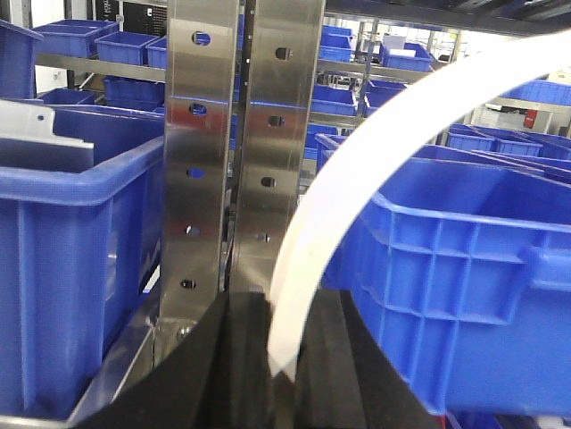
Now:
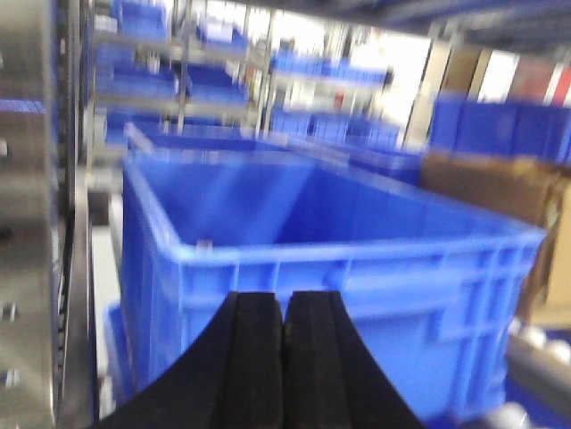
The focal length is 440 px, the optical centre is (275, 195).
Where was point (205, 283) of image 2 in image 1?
[411, 236]
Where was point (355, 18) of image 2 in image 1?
[559, 25]
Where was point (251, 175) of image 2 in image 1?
[436, 177]
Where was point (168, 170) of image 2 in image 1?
hidden
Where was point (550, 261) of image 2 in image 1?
out of view
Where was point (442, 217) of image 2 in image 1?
out of view
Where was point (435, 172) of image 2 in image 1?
out of view
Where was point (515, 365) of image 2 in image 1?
out of view
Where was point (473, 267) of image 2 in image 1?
out of view
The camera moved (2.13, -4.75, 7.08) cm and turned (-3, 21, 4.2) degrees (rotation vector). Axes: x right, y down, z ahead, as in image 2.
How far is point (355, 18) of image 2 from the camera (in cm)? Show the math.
In image 1: (559, 25)
Lens distortion: small
With the camera's turn undone = (559, 25) rotated by (3, -21, -4.2) degrees = (359, 11)
Disparity in y = 11 − 18 = -7 px, too small to triangulate
Depth by eye ≈ 111.2 cm
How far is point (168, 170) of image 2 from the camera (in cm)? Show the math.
In image 1: hidden, so can't triangulate
Depth by eye ≈ 67.0 cm
